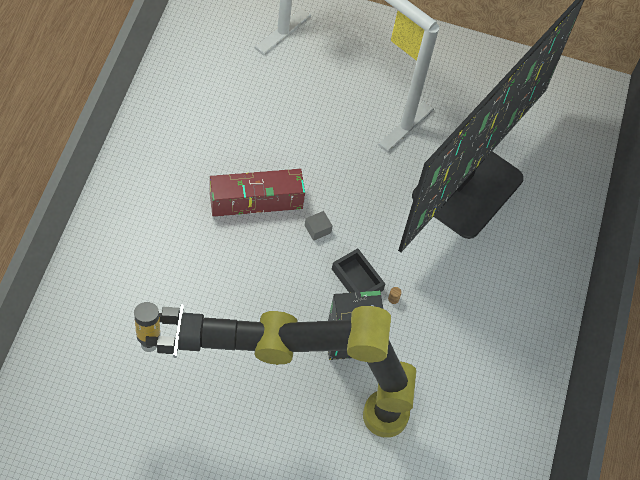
Query: From the camera, how far is the box near (x=256, y=192)? Tell me briefly.
Result: The depth at the box near (x=256, y=192) is 2.57 m.
Query: what depth is the monitor near (x=468, y=155) at
Tell me briefly.
Result: The monitor near (x=468, y=155) is at a depth of 2.47 m.
Query: distance camera the block near (x=318, y=225)
Use a full sentence.
Result: The block near (x=318, y=225) lies at roughly 2.59 m from the camera.
Query: Say the depth of the tray near (x=357, y=273). Use a full sentence.
Result: The estimated depth of the tray near (x=357, y=273) from the camera is 2.57 m.
Query: Tell me how far into the scene the point at (x=37, y=347) sits, measured from the camera. Answer in a sentence.
Result: The camera's distance to the point at (x=37, y=347) comes out to 2.44 m.
Query: Measure how far the box near (x=256, y=192) and the block near (x=318, y=225) are from each other. Use a full sentence.
Result: A straight line from the box near (x=256, y=192) to the block near (x=318, y=225) would be 0.15 m long.
